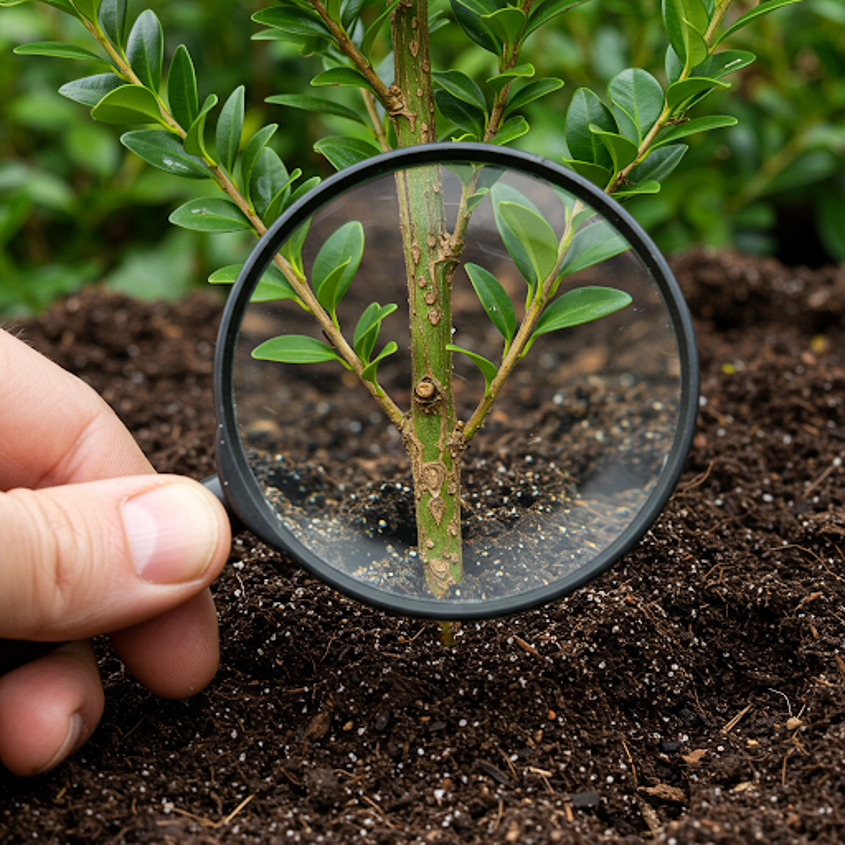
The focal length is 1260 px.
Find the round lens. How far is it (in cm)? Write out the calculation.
Position in the image: (456, 383)
Opposite edges: (221, 439), (687, 327)
Size in pixels = √((687 − 221)² + (439 − 327)²) = 479 px
Real size ≈ 7.8 cm
Depth = focal length × real size / size in pixels = 1260 × 7.8 / 479 = 20.5 cm
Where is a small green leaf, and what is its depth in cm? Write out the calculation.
Position in the image: (316, 106)
Opposite edges: (268, 98), (365, 119)
Size in pixels = √((365 − 268)² + (119 − 98)²) = 99 px
Real size ≈ 1.6 cm
Depth = focal length × real size / size in pixels = 1260 × 1.6 / 99 = 20.4 cm
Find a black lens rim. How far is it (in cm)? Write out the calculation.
Position in the image: (225, 388)
Opposite edges: (225, 487), (670, 273)
Size in pixels = √((670 − 225)² + (487 − 273)²) = 494 px
Real size ≈ 7.4 cm
Depth = focal length × real size / size in pixels = 1260 × 7.4 / 494 = 18.9 cm
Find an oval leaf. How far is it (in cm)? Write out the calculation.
Position in the image: (581, 307)
Opposite edges: (537, 324), (627, 294)
Size in pixels = √((627 − 537)² + (324 − 294)²) = 95 px
Real size ≈ 1.5 cm
Depth = focal length × real size / size in pixels = 1260 × 1.5 / 95 = 19.9 cm
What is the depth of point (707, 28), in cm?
19.1
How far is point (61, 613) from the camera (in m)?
0.183
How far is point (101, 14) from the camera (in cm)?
19.6
